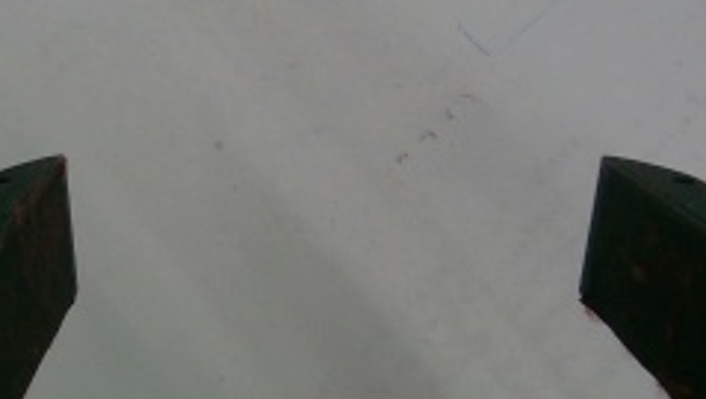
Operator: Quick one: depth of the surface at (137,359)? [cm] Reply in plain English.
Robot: The surface at (137,359) is at a depth of 22.5 centimeters.
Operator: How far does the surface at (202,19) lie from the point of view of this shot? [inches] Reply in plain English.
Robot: The depth of the surface at (202,19) is 9.7 inches.
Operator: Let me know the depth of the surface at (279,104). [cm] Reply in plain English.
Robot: The surface at (279,104) appears at a camera distance of 24.2 centimeters.
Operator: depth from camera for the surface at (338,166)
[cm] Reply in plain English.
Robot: The surface at (338,166) sits 24.0 centimeters from the camera.
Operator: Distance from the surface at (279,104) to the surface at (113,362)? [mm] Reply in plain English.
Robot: A straight line from the surface at (113,362) to the surface at (279,104) would be 112 millimeters long.
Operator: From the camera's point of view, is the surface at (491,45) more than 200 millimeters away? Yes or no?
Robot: Yes.
